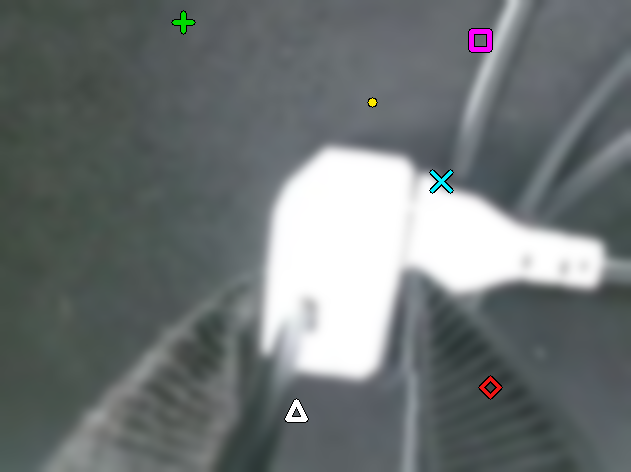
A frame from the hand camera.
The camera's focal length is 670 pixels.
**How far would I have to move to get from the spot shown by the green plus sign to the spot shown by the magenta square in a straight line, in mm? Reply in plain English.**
approx 59 millimetres

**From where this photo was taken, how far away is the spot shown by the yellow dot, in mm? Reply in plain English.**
It's about 135 millimetres away.

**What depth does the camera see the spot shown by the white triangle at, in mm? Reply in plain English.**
170 millimetres or so.

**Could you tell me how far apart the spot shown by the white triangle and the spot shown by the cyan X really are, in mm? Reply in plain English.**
My estimate is 70 millimetres.

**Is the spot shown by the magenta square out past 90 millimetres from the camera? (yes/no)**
yes

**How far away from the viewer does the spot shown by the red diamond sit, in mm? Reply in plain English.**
Somewhere near 97 millimetres.

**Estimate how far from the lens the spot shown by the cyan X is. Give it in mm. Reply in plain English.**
It's 140 millimetres away.

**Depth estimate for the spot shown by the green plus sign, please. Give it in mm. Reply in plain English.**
I'd say 134 millimetres.

